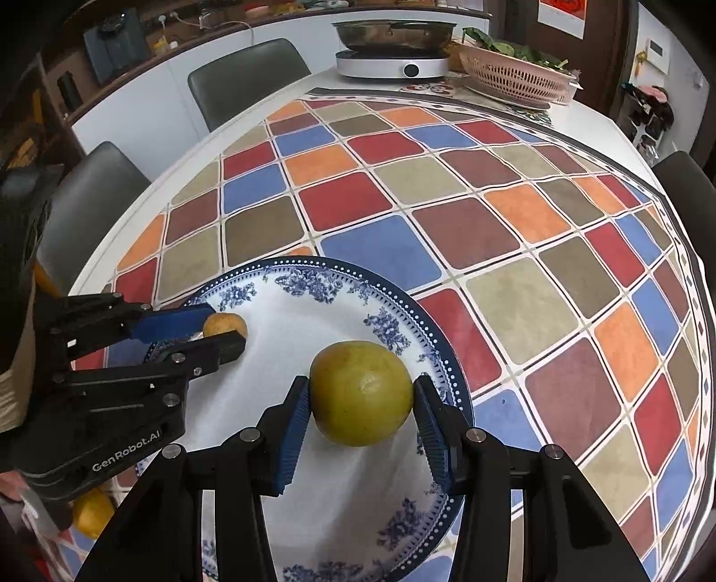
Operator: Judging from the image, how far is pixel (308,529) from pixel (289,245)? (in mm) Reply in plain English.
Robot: Measured in 3D, the distance from pixel (308,529) to pixel (289,245) is 194 mm.
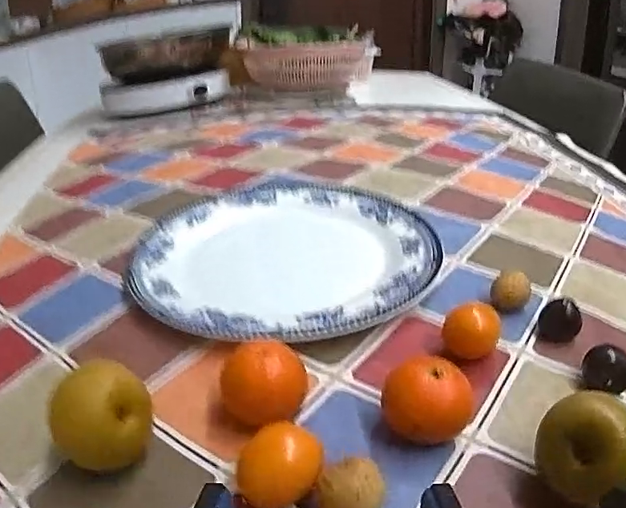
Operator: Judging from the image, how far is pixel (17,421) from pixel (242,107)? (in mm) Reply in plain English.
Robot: Measured in 3D, the distance from pixel (17,421) to pixel (242,107) is 703 mm.
